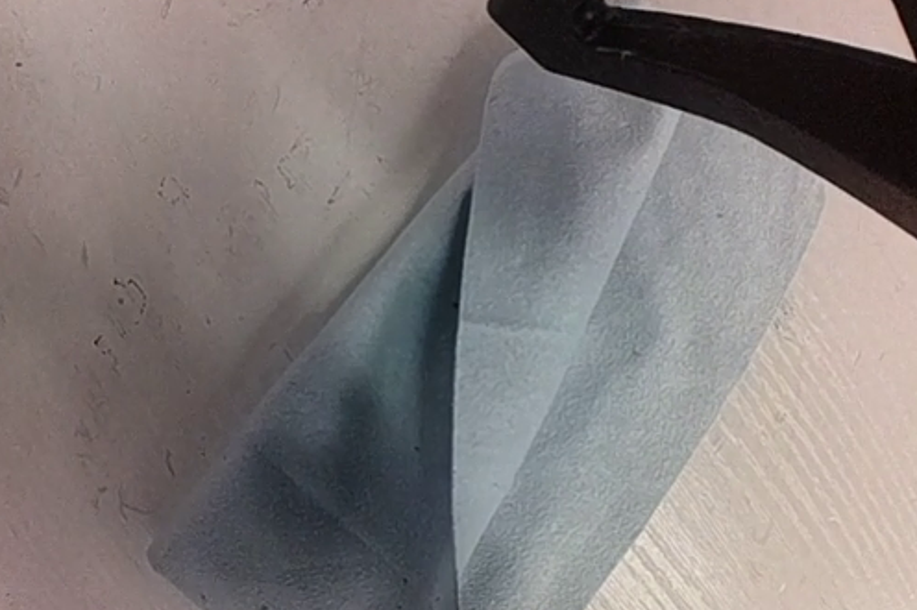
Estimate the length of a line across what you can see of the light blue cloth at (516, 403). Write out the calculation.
Real size ≈ 6.8 cm
Edge pixels: (358, 289), (656, 505)
Apparent size = √((656 - 358)² + (505 - 289)²) = 368 px
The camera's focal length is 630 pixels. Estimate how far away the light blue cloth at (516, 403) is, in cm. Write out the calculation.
Distance from the camera = focal length · real size / apparent size = 630 · 6.8 / 368 = 11.6 cm
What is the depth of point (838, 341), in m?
0.116
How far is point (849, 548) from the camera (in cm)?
11.5
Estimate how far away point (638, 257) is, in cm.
11.2
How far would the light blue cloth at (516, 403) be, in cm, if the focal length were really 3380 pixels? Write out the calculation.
Distance from the camera = focal length · real size / apparent size = 3380 · 6.8 / 368 = 62.5 cm
